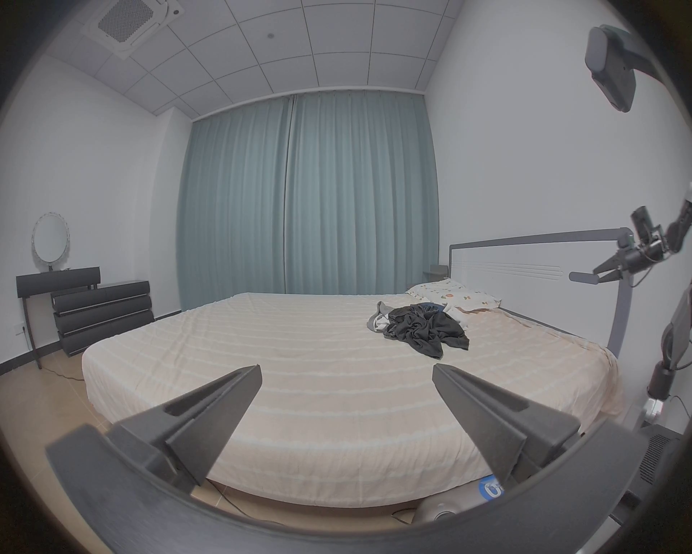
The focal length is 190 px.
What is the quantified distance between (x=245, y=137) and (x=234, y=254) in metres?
1.500

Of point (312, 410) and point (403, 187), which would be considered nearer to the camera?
point (312, 410)

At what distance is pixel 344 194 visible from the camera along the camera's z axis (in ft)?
6.253

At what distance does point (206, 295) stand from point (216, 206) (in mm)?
1135

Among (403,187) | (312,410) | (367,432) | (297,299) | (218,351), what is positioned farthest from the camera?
(403,187)

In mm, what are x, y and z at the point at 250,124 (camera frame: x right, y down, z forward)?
(-1215, -1956, 1831)

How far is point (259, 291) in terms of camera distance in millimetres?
2038

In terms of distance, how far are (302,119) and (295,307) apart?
2.180 m

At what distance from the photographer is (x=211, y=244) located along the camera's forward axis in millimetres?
2000

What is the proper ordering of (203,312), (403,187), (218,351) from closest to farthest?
1. (218,351)
2. (203,312)
3. (403,187)

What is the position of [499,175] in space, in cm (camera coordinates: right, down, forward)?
(100.0, -65.6, 90.1)

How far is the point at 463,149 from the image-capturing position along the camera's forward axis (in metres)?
1.250

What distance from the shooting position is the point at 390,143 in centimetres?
183.5

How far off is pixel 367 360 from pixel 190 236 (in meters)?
2.672

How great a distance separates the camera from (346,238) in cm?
195.3

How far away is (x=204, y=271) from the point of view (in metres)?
2.038

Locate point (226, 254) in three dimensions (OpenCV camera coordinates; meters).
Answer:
(-1.415, -0.267, 2.005)

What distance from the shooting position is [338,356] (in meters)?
0.589

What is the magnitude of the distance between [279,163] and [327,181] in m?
0.619

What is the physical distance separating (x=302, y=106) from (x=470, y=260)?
2538 mm

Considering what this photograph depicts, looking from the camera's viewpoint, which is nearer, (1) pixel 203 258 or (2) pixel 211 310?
(2) pixel 211 310

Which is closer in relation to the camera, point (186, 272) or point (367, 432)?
point (367, 432)

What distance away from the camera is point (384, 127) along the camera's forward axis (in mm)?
1813
